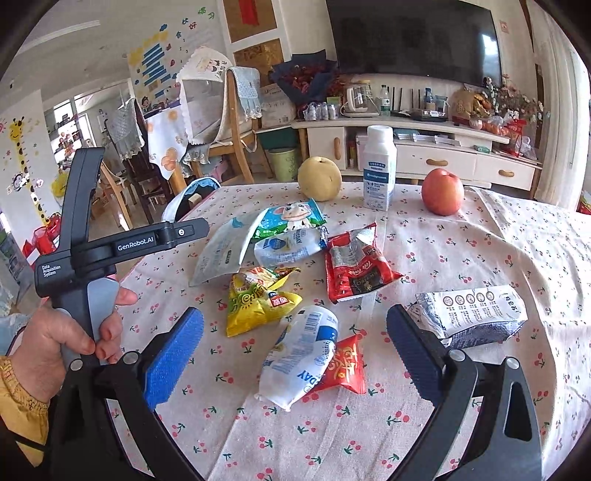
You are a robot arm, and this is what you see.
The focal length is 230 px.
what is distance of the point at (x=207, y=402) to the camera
about 15.8 centimeters

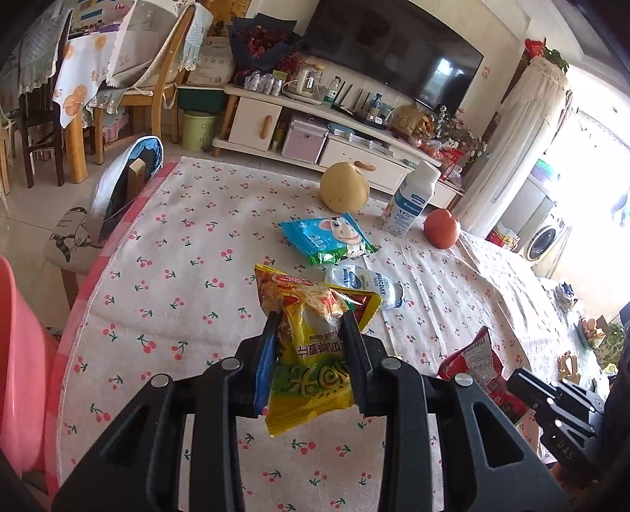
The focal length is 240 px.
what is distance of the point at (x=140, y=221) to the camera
about 23.1 centimeters

